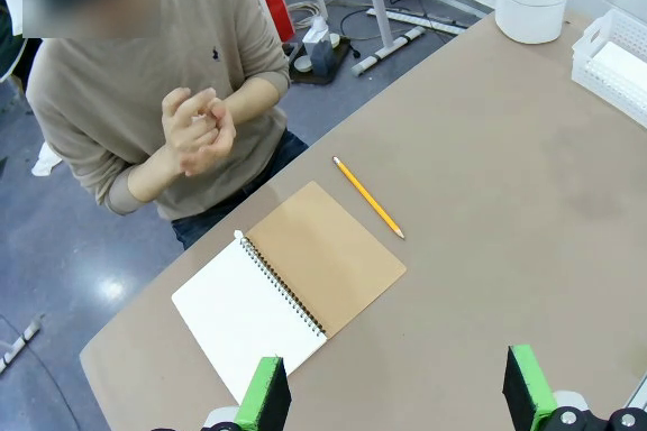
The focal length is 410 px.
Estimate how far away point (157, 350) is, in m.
0.528
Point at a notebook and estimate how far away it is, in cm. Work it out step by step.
Position in the image: (288, 284)
Edge pixels: (205, 353), (357, 220)
Size in the image = √((357 − 205)² + (353 − 220)²) = 202 px
Actual size ≈ 28.1 cm
Distance = focal length × actual size ÷ size in the image = 410 × 28.1 ÷ 202 = 57.0 cm
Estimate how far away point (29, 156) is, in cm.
228.6
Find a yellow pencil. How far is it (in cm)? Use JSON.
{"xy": [343, 167], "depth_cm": 61.5}
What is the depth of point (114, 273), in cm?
166.8
